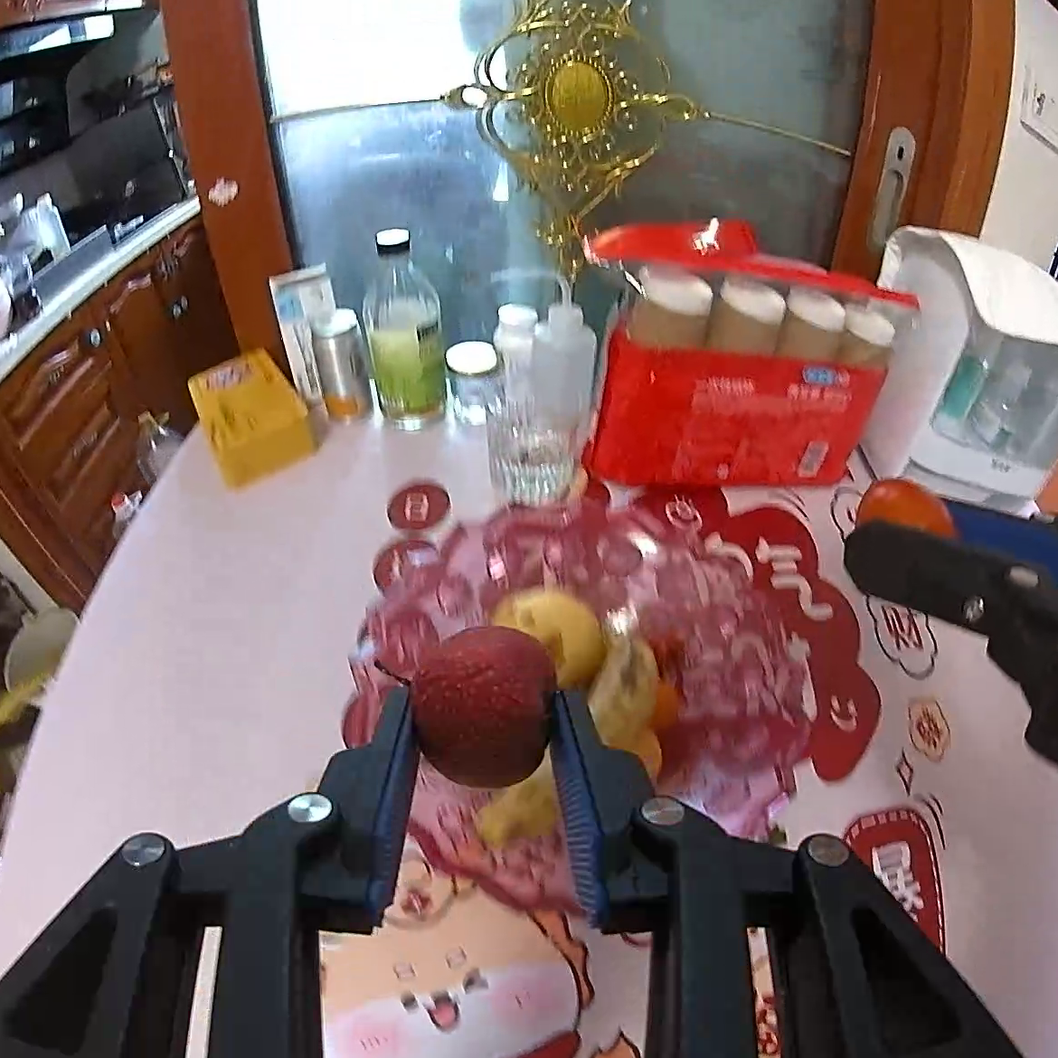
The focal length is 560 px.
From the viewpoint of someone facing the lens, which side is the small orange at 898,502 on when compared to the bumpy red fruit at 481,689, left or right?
Left.
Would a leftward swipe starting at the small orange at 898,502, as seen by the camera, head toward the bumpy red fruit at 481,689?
Yes.
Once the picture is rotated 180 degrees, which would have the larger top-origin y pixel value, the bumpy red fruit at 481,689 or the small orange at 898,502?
The small orange.
